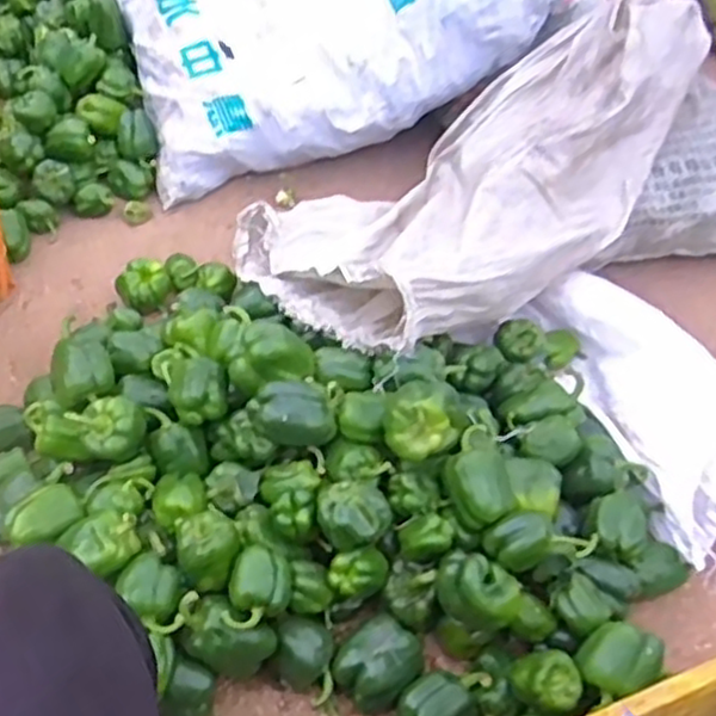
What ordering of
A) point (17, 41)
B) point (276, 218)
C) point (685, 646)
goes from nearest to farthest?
point (685, 646)
point (276, 218)
point (17, 41)

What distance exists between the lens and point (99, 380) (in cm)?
102.0

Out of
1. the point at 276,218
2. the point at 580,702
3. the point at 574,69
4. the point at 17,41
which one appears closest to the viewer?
the point at 580,702

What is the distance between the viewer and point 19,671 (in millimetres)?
523

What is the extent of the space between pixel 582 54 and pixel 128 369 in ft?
2.938

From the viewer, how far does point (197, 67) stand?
1418 millimetres

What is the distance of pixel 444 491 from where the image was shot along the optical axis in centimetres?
97.2

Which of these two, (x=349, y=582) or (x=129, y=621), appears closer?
(x=129, y=621)

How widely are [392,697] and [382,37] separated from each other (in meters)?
1.083

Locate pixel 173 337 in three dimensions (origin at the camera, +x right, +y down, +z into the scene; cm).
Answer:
(-25.1, -2.7, 110.2)

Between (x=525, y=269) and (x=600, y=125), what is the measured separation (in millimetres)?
287

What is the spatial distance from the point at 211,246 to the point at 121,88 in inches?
13.36

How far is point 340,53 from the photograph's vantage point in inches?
57.79

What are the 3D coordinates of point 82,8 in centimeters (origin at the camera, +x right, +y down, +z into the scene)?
(-50.3, -63.1, 148.7)

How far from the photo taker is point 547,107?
1.414 m

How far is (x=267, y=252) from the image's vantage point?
1.248 meters

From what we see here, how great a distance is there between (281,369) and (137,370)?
0.686 ft

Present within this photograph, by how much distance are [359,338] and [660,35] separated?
71.6 cm

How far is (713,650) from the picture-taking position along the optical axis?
1.039 meters

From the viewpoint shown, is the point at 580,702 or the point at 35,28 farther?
the point at 35,28

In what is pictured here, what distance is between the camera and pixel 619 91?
52.30 inches

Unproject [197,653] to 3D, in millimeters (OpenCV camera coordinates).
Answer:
(-173, 315, 866)

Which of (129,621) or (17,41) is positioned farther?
(17,41)
